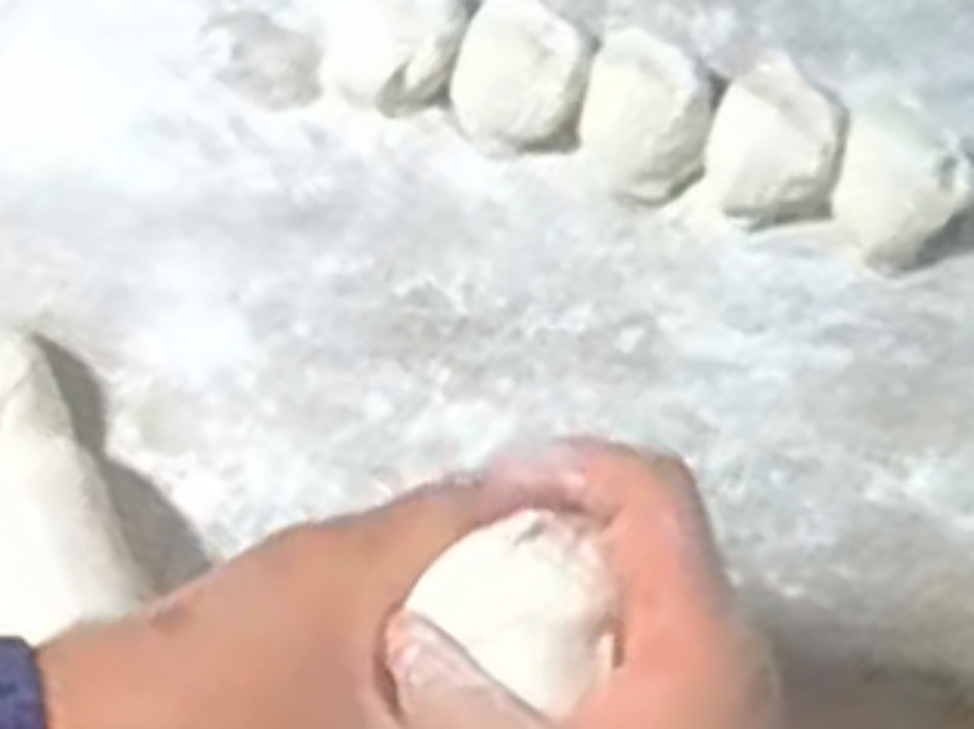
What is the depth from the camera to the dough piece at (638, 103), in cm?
65.9
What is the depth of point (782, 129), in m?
0.635
